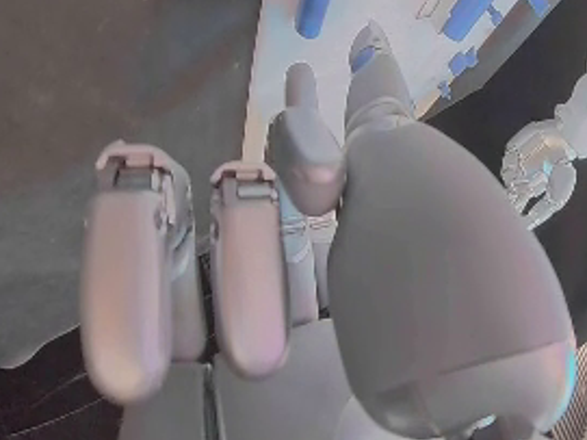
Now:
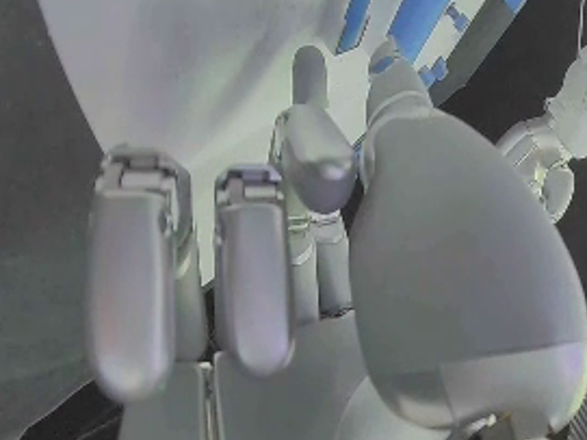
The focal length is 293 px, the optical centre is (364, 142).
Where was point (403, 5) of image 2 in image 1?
out of view
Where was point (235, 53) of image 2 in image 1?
out of view
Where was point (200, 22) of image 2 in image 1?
out of view
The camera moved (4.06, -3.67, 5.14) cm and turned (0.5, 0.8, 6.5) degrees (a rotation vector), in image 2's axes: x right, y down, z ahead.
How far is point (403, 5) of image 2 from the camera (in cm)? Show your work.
Same point in image 1: out of view, so can't triangulate
Depth ≈ 14.9 cm
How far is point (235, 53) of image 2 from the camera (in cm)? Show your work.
Same point in image 1: out of view, so can't triangulate
Depth ≈ 11.2 cm
